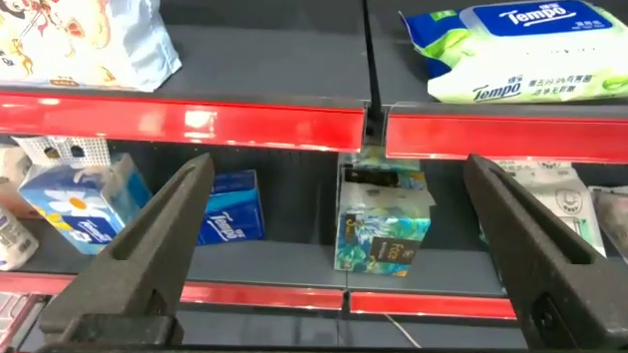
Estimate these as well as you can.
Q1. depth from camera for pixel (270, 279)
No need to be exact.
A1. 610 mm

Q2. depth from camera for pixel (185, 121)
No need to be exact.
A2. 296 mm

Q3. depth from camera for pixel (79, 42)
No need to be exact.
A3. 252 mm

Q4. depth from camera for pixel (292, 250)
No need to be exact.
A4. 649 mm

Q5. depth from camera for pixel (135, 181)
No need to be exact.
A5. 575 mm

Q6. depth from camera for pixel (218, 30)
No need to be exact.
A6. 380 mm

